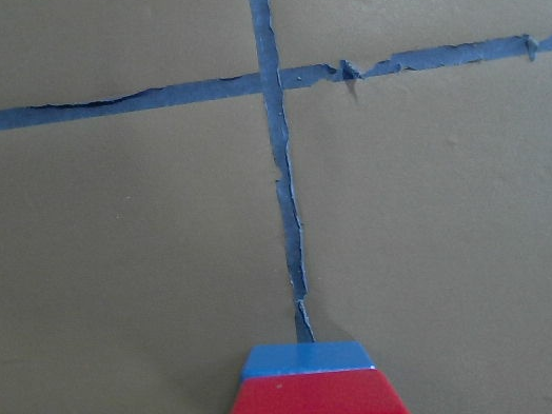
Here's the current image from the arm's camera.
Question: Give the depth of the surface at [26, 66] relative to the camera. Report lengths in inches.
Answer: 9.4 in

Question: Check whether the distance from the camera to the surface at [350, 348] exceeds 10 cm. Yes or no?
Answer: yes

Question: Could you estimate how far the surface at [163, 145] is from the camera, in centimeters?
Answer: 23.5 cm

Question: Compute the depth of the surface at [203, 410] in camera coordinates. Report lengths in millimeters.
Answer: 226 mm

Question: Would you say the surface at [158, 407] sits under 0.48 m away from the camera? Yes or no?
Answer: yes

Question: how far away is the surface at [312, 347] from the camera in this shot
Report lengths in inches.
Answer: 8.6 in

